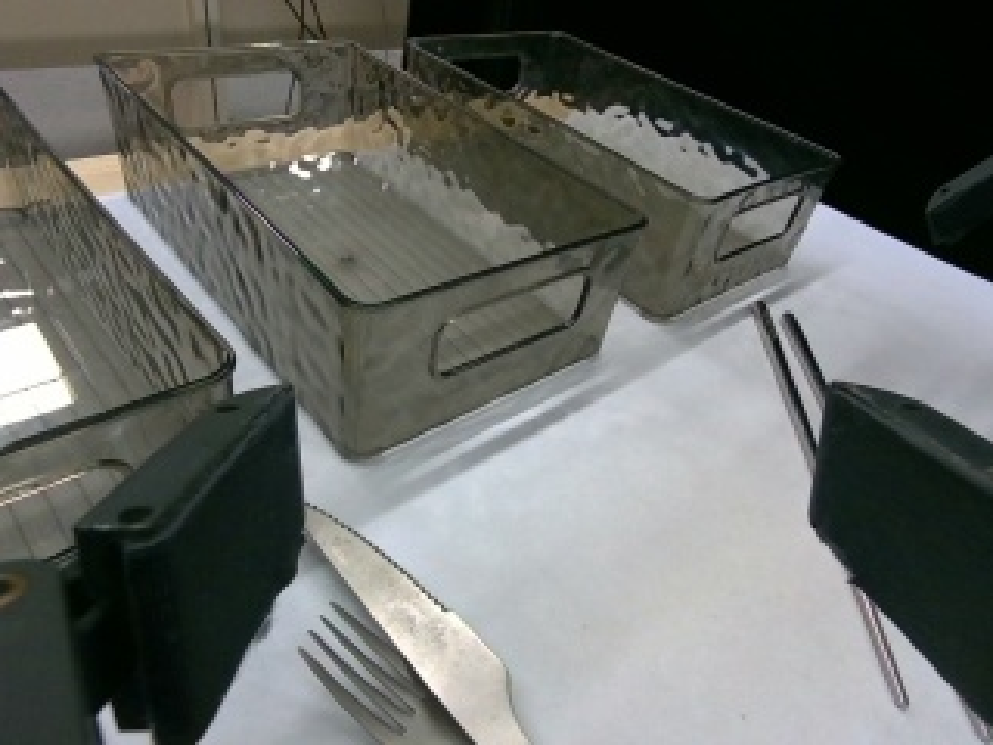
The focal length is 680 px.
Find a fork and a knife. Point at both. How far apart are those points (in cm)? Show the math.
Fork: pixel (389, 703), depth ≈ 19.5 cm
Knife: pixel (457, 662), depth ≈ 20.0 cm
Gap across the image ≈ 2.2 cm
Depth gap = 20.0 − 19.5 = 0.5 cm
Total distance = √(gap across the image² + depth gap²) = √(2.2² + 0.5²) = 2.3 cm
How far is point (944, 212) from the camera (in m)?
0.278
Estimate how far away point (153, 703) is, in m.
0.064
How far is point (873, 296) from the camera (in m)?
0.451
